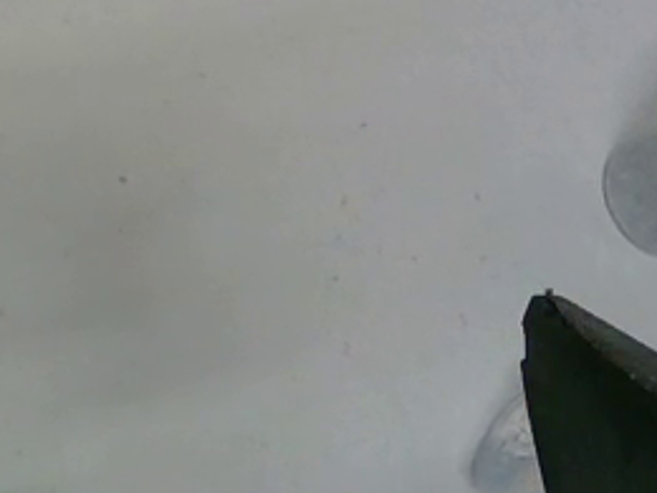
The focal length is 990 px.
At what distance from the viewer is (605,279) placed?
0.513m

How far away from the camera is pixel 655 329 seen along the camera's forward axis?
1.700 feet

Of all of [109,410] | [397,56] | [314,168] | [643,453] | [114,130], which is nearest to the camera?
[643,453]

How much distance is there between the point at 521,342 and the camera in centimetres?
48.2

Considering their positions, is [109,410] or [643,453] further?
[109,410]

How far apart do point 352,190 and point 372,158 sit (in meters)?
0.021

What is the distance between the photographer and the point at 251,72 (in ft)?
1.501

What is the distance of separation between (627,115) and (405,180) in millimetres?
152

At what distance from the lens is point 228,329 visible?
0.422 meters

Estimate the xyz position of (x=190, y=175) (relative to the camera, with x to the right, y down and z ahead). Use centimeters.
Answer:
(-6.1, -3.1, 43.2)

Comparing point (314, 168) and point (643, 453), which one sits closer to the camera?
point (643, 453)

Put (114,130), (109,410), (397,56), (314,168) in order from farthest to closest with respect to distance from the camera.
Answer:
(397,56), (314,168), (114,130), (109,410)

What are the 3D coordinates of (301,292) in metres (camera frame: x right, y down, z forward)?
(-0.012, 0.020, 0.440)

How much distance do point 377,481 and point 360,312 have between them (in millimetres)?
74

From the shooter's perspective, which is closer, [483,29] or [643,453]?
[643,453]

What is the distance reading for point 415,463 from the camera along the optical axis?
44.3cm

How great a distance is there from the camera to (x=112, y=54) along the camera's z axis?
0.431 metres

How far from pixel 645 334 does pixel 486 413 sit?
107 mm

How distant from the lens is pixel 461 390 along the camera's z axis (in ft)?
1.513

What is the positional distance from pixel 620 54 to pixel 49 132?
1.063ft

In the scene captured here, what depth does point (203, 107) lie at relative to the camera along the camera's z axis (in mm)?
443

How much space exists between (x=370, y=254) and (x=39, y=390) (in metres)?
0.161

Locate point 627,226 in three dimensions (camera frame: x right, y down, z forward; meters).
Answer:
(0.154, -0.011, 0.520)
